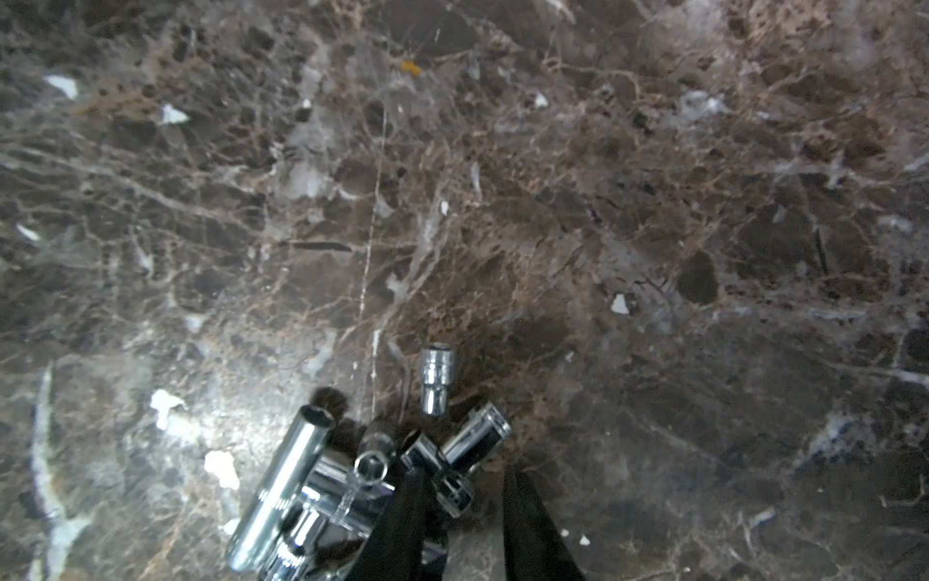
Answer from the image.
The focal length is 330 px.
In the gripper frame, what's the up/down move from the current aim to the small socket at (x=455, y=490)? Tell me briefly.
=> Go 0.8 centimeters down.
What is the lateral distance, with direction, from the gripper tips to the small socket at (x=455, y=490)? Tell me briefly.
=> It's 0.2 centimeters left.
